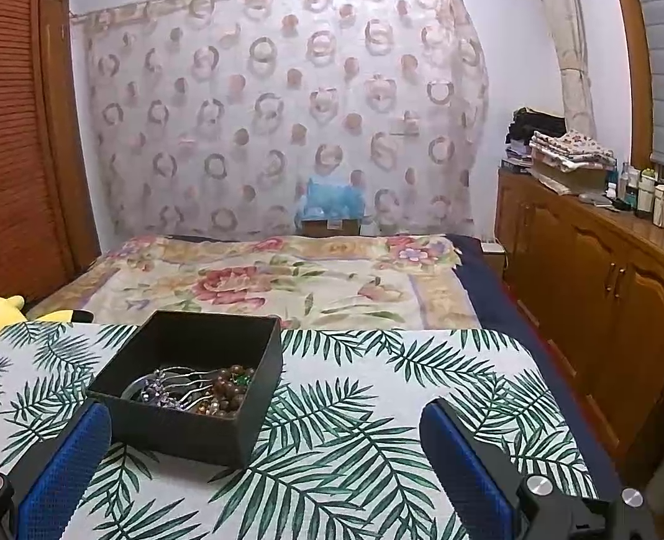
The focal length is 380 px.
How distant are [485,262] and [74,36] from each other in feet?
8.572

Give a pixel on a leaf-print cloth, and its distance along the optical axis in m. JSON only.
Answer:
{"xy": [330, 500], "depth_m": 0.227}

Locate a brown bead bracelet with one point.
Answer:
(226,391)

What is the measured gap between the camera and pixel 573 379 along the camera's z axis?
1.290 m

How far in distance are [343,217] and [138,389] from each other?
71.91 inches

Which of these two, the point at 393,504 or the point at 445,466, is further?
the point at 393,504

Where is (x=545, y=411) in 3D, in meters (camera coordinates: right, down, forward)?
(0.199, 0.120, 0.291)

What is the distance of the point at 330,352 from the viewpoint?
0.387 metres

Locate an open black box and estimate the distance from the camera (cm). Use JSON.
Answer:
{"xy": [181, 432], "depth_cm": 23.6}

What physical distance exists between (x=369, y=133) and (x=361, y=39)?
54.0 cm

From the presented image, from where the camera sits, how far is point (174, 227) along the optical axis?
7.234ft

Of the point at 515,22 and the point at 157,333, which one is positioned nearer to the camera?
the point at 157,333

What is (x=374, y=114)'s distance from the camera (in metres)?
1.982

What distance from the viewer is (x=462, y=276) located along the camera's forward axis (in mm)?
1243

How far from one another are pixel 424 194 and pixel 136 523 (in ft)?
6.921

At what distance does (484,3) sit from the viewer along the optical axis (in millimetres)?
1678

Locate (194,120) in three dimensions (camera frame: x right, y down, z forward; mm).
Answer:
(-751, -869, 1963)

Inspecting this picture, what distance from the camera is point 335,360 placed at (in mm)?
373

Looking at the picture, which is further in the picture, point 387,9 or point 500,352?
point 387,9

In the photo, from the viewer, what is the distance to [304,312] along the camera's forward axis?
1041 mm
